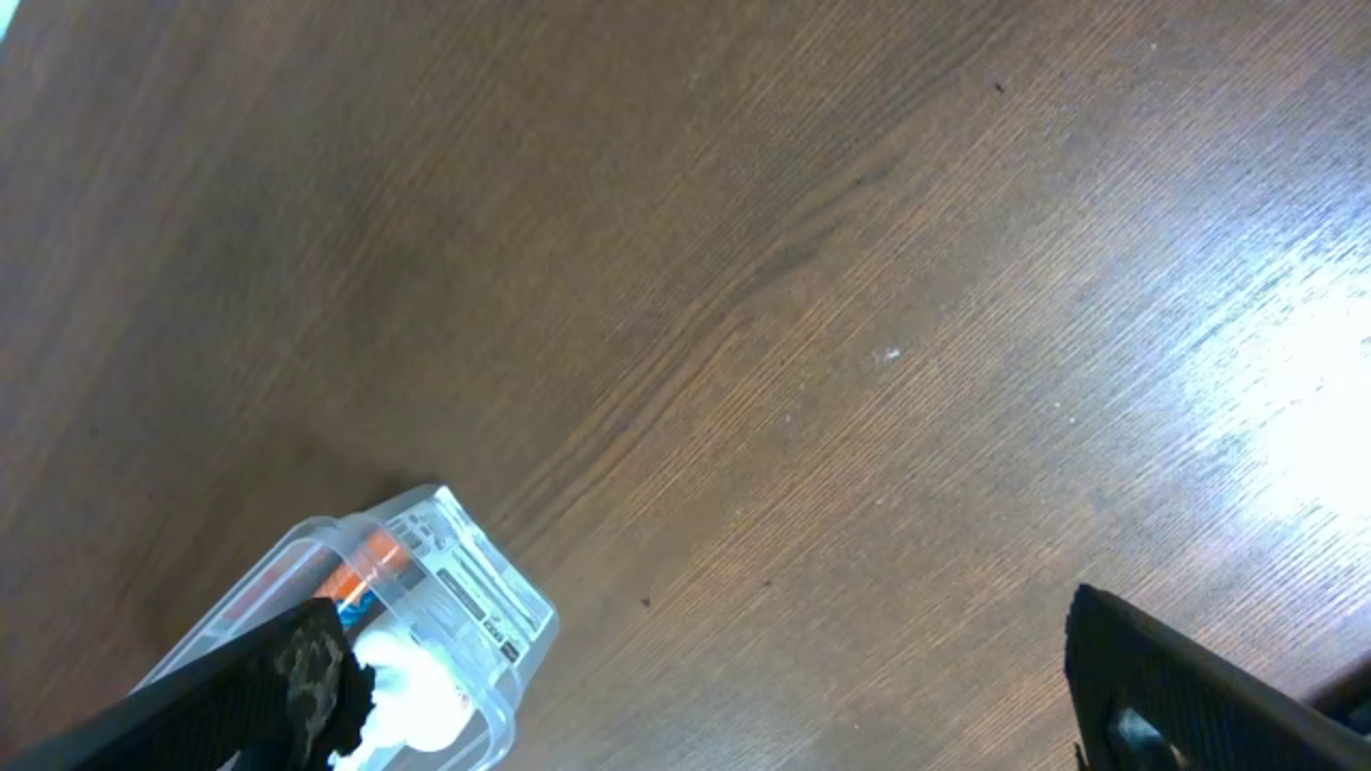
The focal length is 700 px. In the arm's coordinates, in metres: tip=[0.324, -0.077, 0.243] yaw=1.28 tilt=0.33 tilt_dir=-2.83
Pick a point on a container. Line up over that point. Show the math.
Container: pixel (444, 596)
Where the gripper would land: (780, 372)
Gap right in the image ≈ -0.151 m
Gap up in the image ≈ -0.104 m
Image right, in the arm's axes = (cos(yaw), sin(yaw)) = (cos(1.28), sin(1.28)) = (0.287, 0.958)
Image up, in the arm's axes = (-sin(yaw), cos(yaw)) = (-0.958, 0.287)
Move = gap right * image right + gap up * image up = -0.151 * (0.287, 0.958) + (-0.104) * (-0.958, 0.287) = (0.056, -0.175) m
Goal = tip + move = (0.324, -0.077) + (0.056, -0.175) = (0.380, -0.252) m
Distance to move = sqrt(0.056^2 + (-0.175)^2) = 0.184 m
Lined up before the move (within 0.02 m)? 0.184 >= 0.02, so no
